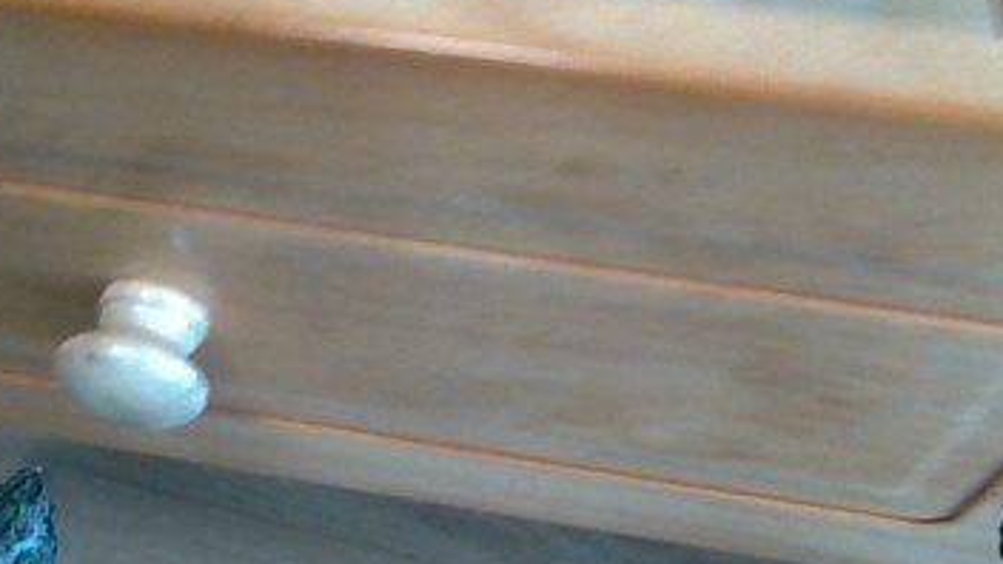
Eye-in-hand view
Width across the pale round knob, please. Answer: approximately 2.1 centimeters
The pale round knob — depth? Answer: approximately 17.8 centimeters
